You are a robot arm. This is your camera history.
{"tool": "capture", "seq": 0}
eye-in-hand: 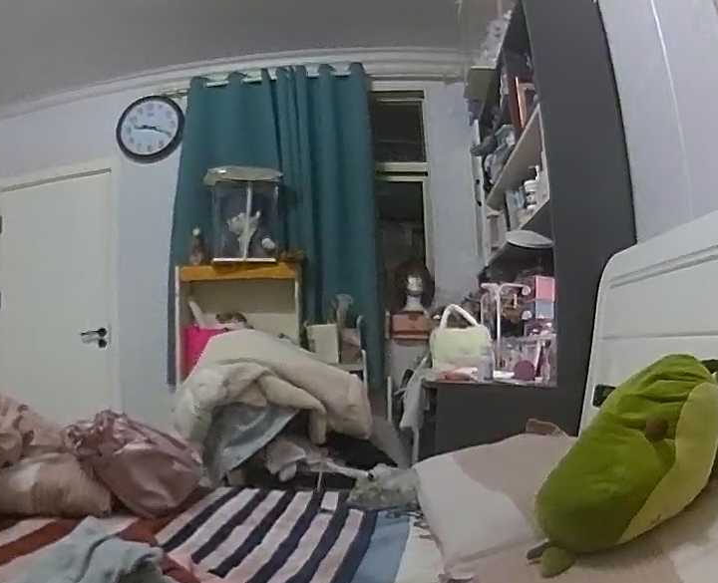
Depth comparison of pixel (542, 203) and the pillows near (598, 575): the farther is pixel (542, 203).
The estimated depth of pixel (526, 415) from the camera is 1.6 m.
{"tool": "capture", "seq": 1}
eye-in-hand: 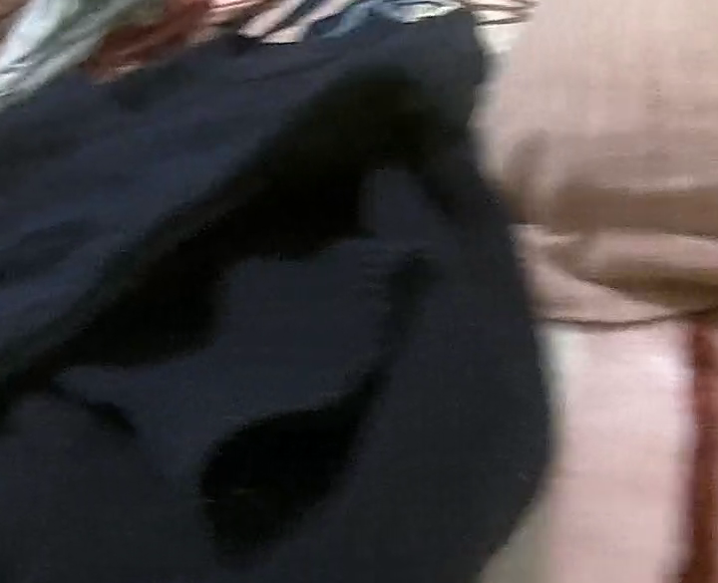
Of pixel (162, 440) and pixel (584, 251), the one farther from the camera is pixel (584, 251).
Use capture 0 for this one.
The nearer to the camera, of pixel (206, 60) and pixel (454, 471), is pixel (454, 471).
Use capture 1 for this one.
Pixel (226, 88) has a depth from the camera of 0.4 m.
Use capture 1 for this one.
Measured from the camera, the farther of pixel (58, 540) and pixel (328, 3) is pixel (328, 3).
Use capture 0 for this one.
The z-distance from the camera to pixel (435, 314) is 3.4 m.
